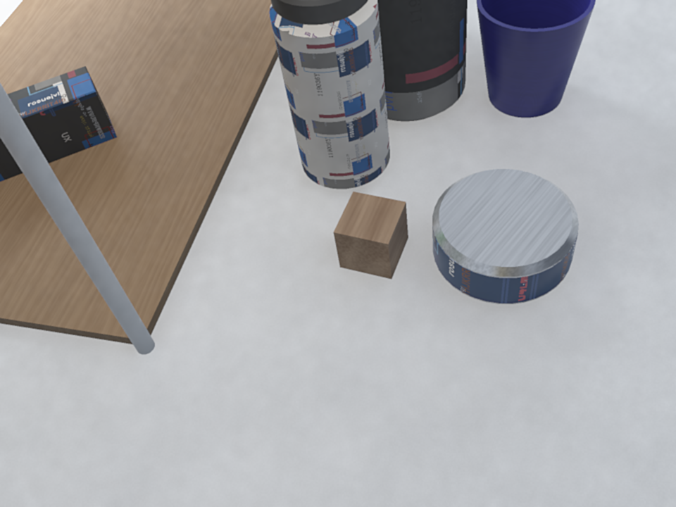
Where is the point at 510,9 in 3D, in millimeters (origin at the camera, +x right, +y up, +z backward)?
(125, 176, -523)

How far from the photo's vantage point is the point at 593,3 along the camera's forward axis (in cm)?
47.0

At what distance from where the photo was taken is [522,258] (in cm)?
40.8

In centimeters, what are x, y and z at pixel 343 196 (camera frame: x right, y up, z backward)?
(0.4, 3.9, -50.2)

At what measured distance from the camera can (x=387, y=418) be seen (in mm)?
395

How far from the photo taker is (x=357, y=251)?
443 mm

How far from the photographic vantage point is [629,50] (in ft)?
1.847

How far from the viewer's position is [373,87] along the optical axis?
446mm

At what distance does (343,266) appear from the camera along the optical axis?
461 millimetres

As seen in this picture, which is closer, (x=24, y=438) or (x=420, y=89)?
(x=24, y=438)

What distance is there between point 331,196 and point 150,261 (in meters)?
0.130

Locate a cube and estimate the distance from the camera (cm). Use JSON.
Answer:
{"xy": [372, 234], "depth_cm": 43.2}

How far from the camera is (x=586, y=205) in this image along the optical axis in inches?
18.56

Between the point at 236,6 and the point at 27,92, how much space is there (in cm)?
21.0

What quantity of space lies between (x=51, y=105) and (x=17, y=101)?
0.097ft

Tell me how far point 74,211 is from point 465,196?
22.5 cm

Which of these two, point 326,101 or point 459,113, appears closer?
point 326,101
